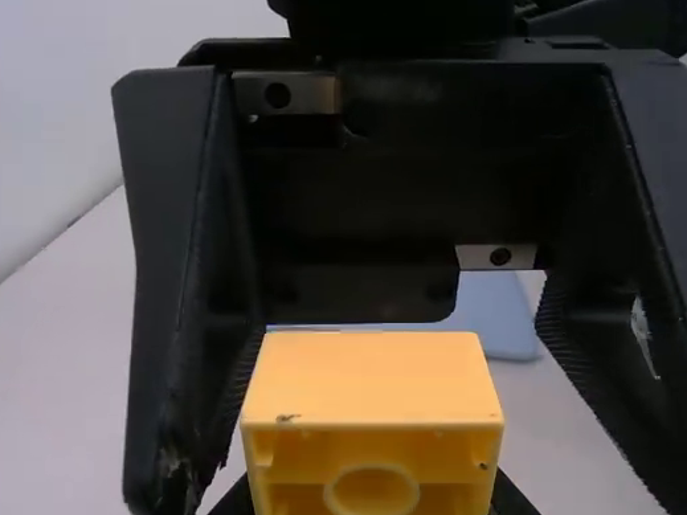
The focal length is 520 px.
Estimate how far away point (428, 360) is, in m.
0.071
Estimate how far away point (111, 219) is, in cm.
71.1
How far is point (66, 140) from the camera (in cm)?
67.9
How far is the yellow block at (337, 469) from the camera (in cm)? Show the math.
Actual span: about 3.1 cm
Opposite edges: (248, 469), (497, 469)
Apparent span = 497 - 248 = 249 px
Distance from the camera = focal length * actual span / apparent span = 520 * 3.1 / 249 = 6.5 cm
